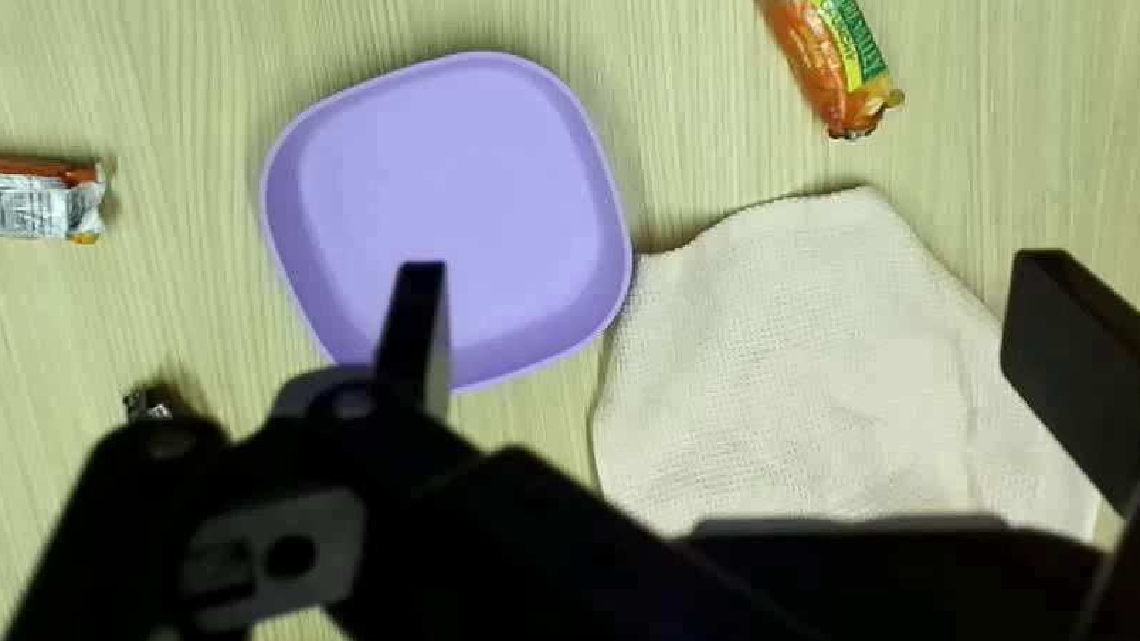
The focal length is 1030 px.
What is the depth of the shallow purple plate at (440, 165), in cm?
56.0
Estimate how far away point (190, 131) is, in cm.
55.6
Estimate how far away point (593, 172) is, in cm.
56.5
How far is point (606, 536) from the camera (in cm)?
8.5
